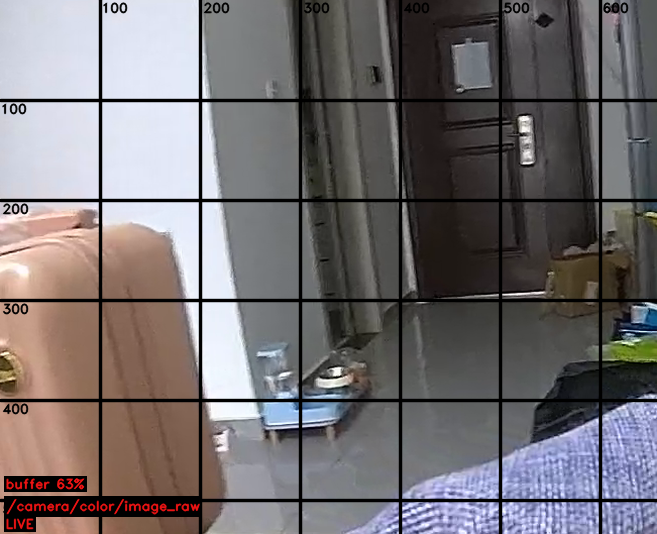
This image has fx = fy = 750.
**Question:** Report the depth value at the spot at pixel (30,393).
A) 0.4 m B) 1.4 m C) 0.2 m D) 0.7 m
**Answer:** A

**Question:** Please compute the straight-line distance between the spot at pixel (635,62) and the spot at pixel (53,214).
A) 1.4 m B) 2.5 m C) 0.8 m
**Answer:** B

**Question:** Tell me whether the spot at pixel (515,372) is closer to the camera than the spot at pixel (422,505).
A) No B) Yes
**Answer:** A

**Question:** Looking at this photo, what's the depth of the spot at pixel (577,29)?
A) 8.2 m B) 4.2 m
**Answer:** B

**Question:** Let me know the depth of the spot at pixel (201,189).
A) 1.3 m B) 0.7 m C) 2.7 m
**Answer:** C

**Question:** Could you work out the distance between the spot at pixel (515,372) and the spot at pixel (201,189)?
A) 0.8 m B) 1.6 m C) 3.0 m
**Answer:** B

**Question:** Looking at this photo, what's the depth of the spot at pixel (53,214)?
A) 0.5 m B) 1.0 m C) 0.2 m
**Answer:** A

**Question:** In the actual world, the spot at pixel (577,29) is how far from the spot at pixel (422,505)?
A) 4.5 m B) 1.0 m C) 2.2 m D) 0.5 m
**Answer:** A

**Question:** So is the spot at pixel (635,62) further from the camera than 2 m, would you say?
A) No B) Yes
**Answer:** B

